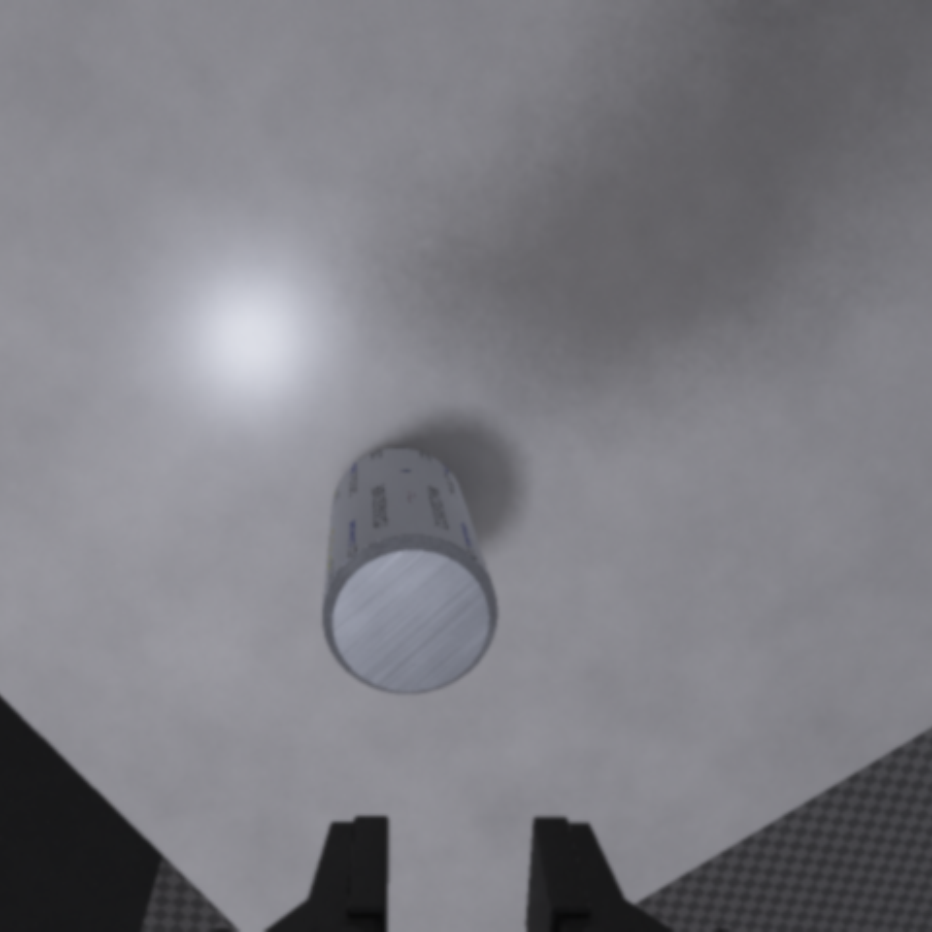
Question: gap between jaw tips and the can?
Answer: roughly 18.1 cm

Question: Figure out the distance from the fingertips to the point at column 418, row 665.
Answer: roughly 19.1 cm

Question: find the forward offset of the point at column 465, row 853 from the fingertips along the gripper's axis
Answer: roughly 30.0 cm

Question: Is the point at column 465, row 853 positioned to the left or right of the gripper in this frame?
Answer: right

